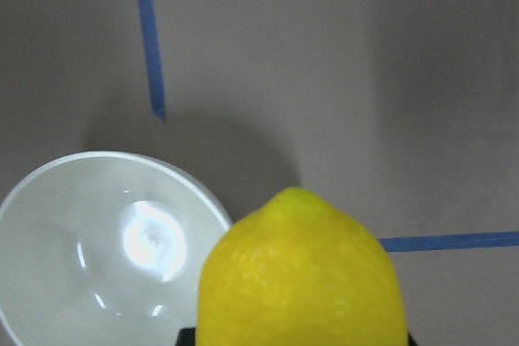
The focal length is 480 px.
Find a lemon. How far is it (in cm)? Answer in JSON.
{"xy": [302, 338], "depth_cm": 12.7}
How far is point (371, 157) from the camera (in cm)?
30.9
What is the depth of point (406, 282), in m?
0.325
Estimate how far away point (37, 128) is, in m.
0.327
